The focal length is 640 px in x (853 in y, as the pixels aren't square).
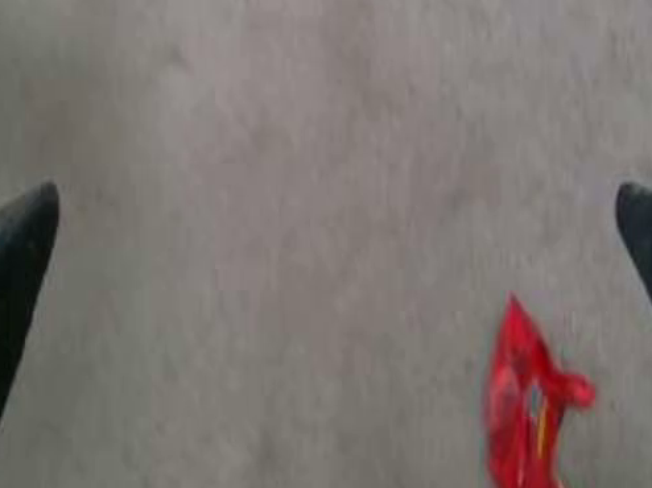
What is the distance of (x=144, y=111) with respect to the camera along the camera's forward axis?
0.369m

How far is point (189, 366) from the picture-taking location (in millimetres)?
332

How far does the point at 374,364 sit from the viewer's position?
0.332 metres

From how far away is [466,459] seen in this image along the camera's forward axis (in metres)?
0.321

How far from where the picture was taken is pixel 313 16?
39.0 centimetres

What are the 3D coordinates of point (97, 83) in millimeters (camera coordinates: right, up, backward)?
(-138, 72, -373)

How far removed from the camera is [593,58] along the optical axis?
38.4 centimetres

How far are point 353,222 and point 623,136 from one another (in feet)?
0.509

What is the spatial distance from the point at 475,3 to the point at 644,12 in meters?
0.101

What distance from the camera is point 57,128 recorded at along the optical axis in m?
0.365

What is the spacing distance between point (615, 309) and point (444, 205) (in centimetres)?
9.3

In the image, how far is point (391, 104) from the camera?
14.63 inches

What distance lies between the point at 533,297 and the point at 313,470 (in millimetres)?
129

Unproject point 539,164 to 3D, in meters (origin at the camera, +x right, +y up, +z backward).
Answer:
(0.116, 0.033, -0.359)

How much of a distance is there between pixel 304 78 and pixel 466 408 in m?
0.165

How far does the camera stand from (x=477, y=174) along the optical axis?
1.172 feet

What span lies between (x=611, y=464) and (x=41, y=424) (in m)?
0.279

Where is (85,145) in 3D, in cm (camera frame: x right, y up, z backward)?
(-14.1, 4.3, -36.2)
